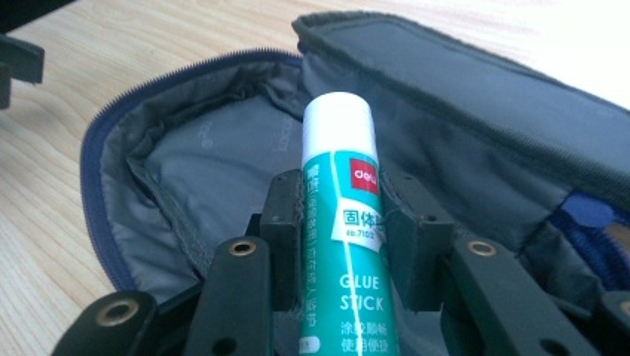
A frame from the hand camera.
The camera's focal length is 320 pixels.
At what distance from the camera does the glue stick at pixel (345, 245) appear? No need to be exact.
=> about 3 inches
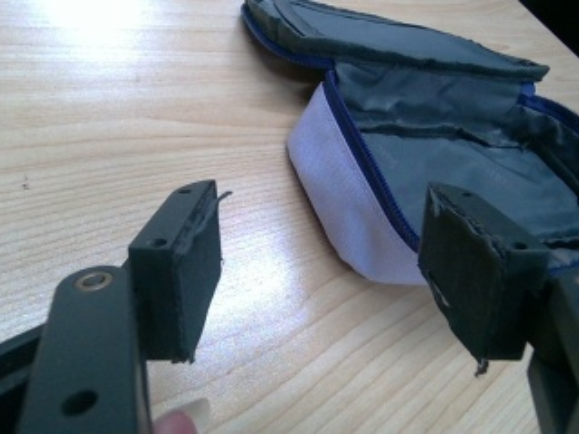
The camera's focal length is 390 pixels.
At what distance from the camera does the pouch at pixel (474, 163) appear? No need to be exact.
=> about 10 inches
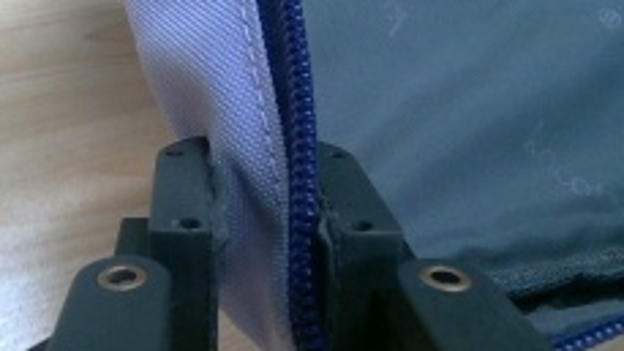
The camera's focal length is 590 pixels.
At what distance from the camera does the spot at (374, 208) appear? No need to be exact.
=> about 3 inches
